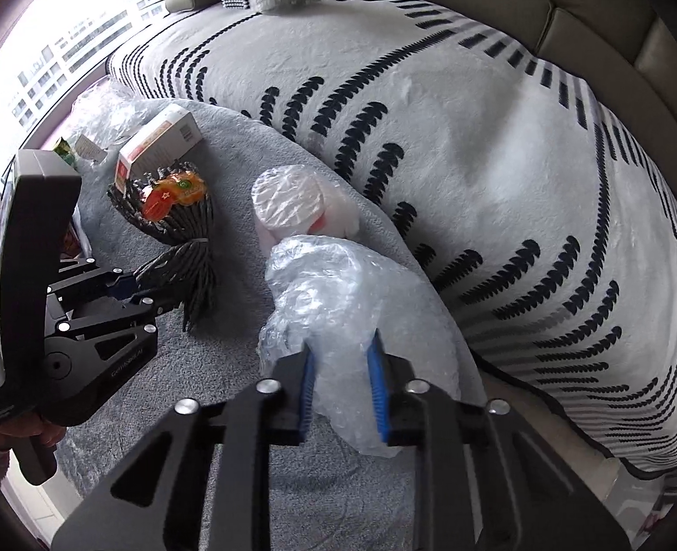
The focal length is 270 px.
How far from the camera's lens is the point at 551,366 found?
334 mm

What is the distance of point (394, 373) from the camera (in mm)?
89

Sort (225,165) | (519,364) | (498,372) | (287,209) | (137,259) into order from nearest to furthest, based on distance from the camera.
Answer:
(287,209) < (137,259) < (225,165) < (519,364) < (498,372)

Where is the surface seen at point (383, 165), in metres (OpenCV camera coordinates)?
(0.050, -0.123, 0.283)

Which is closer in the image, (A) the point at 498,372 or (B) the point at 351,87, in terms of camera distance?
(B) the point at 351,87

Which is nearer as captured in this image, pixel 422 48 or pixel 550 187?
pixel 550 187

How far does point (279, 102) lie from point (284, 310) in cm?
30.3

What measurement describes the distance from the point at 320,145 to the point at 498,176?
0.218m

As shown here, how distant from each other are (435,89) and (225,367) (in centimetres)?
39.6

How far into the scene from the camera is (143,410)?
177 millimetres

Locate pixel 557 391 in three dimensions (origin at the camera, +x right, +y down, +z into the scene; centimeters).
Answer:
(45.6, 24.7, 38.4)

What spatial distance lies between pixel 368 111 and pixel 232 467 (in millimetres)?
331

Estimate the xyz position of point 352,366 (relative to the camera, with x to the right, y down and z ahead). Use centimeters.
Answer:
(0.6, 4.1, 11.8)

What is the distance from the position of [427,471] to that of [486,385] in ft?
2.066

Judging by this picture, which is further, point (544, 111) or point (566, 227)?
point (544, 111)

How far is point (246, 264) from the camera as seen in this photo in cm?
22.1

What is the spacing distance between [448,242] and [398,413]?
26.0cm

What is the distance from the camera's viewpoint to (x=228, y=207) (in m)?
0.238

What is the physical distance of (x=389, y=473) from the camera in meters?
0.169

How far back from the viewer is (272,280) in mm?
148

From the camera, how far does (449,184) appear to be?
260 millimetres

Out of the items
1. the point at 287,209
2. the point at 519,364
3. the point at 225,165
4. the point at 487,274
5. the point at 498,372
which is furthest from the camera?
the point at 498,372

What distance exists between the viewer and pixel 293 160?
0.250 meters
